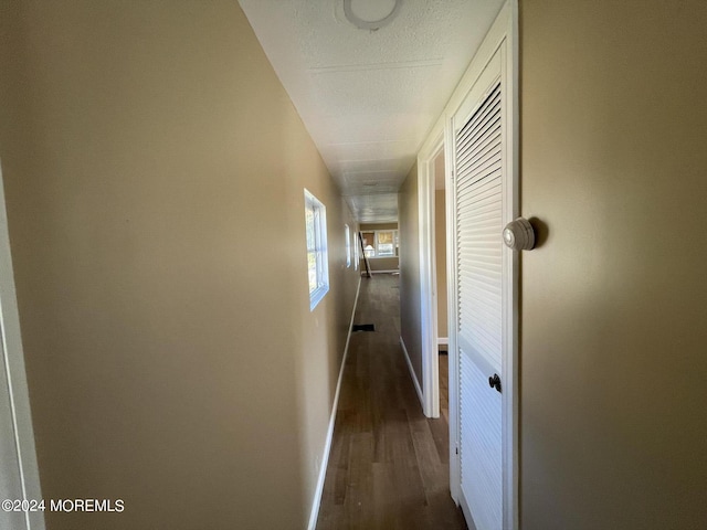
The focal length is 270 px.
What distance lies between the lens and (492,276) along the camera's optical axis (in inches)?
42.5

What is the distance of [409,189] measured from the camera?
309cm

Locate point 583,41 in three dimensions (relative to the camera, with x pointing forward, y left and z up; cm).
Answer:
(57, -50, 48)

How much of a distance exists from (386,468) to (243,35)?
253cm

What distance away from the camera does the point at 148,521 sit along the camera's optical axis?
476 mm

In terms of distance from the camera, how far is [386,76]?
1188 mm

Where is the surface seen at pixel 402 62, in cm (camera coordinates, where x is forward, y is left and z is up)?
(110, -20, 84)

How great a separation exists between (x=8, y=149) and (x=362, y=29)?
1.01m

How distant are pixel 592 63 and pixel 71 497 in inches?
46.0

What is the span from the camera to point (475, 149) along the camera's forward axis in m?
1.18

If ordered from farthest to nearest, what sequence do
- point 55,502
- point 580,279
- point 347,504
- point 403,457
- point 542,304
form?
point 403,457 → point 347,504 → point 542,304 → point 580,279 → point 55,502

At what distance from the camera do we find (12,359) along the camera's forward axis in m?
0.31

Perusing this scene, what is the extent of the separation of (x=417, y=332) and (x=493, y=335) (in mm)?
1850

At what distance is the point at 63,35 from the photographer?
1.20 feet

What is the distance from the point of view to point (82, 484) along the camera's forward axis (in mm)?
375

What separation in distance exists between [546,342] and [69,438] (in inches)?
39.3

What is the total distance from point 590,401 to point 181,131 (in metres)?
1.09

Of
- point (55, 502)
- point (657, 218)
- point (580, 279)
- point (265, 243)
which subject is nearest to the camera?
point (55, 502)

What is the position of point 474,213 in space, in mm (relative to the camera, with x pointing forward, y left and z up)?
(1242, -566, 240)

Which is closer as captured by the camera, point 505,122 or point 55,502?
point 55,502

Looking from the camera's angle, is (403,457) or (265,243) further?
(403,457)

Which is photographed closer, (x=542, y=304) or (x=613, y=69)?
(x=613, y=69)

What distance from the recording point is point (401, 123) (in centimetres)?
170
